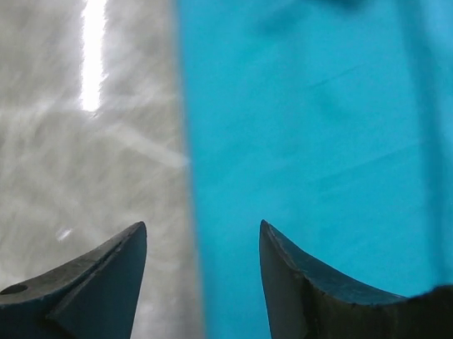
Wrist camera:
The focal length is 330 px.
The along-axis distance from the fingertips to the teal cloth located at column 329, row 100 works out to 0.128 m.
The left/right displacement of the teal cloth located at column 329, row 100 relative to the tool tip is 0.091 m right.
